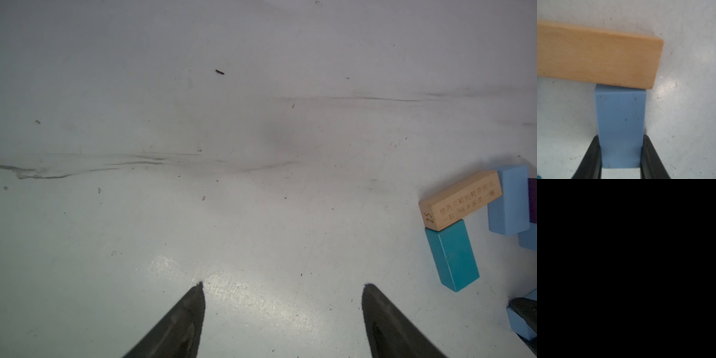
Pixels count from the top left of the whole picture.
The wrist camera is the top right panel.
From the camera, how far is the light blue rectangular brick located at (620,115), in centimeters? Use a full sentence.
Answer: The estimated depth of the light blue rectangular brick located at (620,115) from the camera is 6.9 centimeters.
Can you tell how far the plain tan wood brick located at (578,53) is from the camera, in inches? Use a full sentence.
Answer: The plain tan wood brick located at (578,53) sits 2.2 inches from the camera.
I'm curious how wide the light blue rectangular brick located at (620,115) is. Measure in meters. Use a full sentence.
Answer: In reality, the light blue rectangular brick located at (620,115) is 0.028 meters wide.
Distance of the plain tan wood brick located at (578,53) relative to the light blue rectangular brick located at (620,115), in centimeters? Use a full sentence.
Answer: The actual distance between the light blue rectangular brick located at (620,115) and the plain tan wood brick located at (578,53) is close to 3.8 centimeters.
